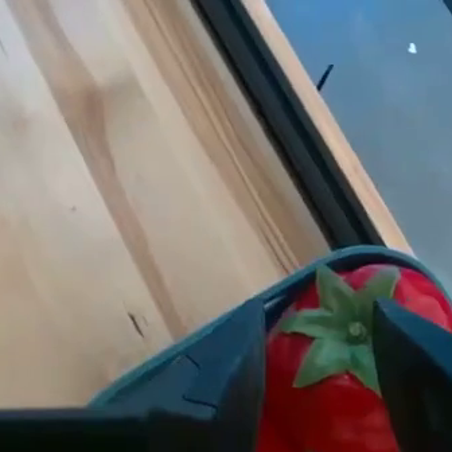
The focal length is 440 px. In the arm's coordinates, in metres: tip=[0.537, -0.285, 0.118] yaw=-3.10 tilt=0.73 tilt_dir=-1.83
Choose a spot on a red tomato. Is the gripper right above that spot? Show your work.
Red tomato: at (328, 415)
Going straight down, the gripper lands at: (295, 331)
Gap right in the image ≈ 0.010 m
Gap up in the image ≈ -0.024 m
Image right, in the arm's axes = (cos(yaw), sin(yaw)) = (cos(-3.10), sin(-3.10)) = (-0.999, -0.042)
Image up, in the arm's axes = (-sin(yaw), cos(yaw)) = (0.042, -0.999)
Move = gap right × image right + gap up × image up = 0.010 × (-0.999, -0.042) + (-0.024) × (0.042, -0.999) = (-0.011, 0.024) m
Target = tip + move = (0.537, -0.285) + (-0.011, 0.024) = (0.526, -0.261) m
Distance to move = √((-0.011)² + 0.024²) = 0.026 m
Lined up (within 0.02 m)? 0.026 ≥ 0.02, so no
